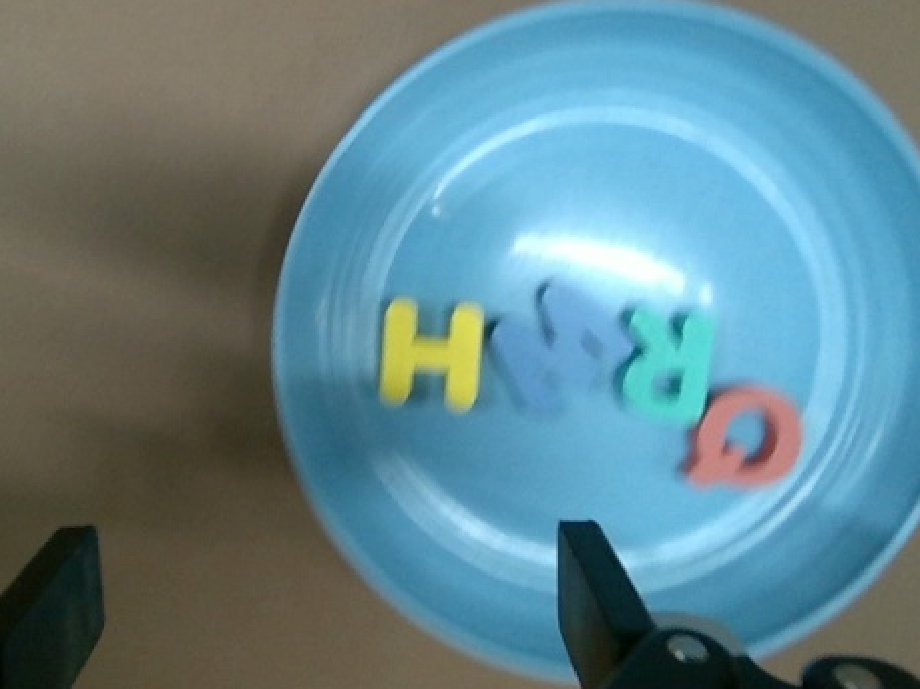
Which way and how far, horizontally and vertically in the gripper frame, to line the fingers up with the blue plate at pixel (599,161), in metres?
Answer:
The sideways and vertical offset from the gripper's axis to the blue plate at pixel (599,161) is 0.078 metres to the right and 0.078 metres up.
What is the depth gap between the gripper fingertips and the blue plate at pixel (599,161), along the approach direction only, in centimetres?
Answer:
I'd say 8.3 centimetres.
